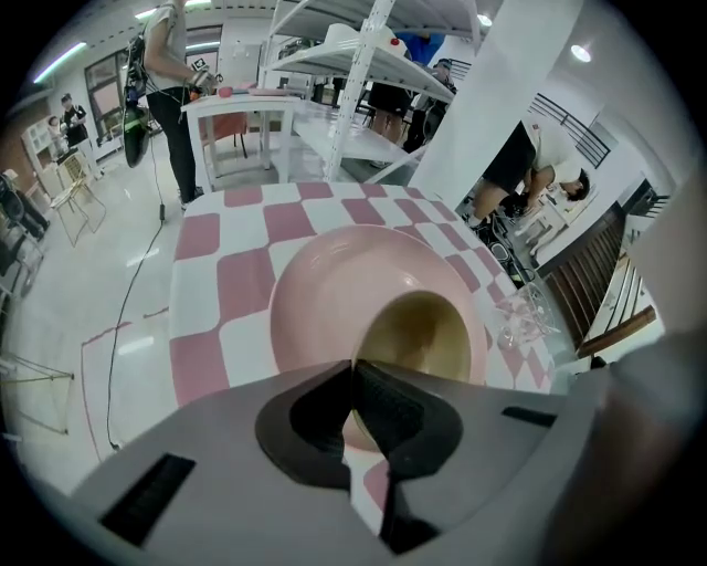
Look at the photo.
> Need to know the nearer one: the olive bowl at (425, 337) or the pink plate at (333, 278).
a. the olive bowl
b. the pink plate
a.
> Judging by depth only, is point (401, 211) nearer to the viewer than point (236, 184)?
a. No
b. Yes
b.
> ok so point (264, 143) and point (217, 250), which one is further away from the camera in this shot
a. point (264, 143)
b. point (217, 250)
a.
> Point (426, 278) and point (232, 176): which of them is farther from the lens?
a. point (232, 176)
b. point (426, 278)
a.
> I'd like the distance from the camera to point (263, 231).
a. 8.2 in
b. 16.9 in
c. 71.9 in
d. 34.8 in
a.
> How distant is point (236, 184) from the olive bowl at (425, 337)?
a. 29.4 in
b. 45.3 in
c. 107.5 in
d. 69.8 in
d.
